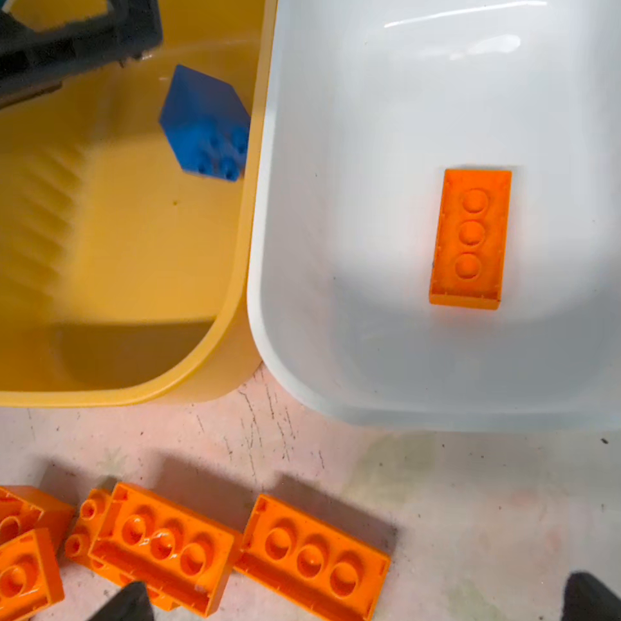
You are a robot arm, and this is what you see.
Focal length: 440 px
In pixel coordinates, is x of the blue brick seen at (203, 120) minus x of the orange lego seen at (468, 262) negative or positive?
negative

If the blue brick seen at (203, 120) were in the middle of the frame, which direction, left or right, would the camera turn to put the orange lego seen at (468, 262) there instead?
right

